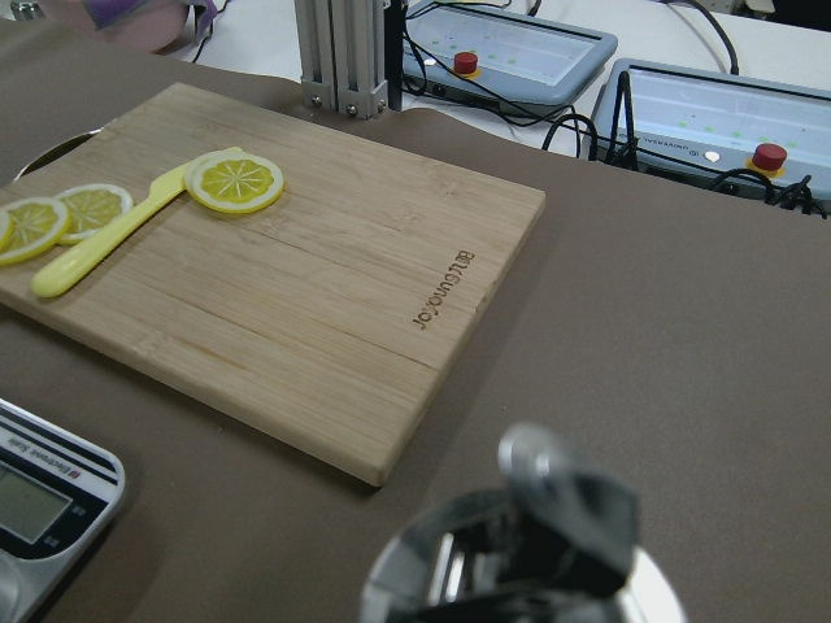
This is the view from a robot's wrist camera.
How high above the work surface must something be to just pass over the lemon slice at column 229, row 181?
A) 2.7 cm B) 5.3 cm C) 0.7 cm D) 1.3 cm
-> A
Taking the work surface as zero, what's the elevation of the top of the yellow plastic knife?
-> 2.3 cm.
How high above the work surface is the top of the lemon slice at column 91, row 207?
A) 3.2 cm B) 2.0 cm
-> B
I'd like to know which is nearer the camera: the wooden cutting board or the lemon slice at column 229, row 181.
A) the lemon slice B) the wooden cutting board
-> B
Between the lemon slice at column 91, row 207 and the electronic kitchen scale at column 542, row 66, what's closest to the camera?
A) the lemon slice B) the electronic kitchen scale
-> A
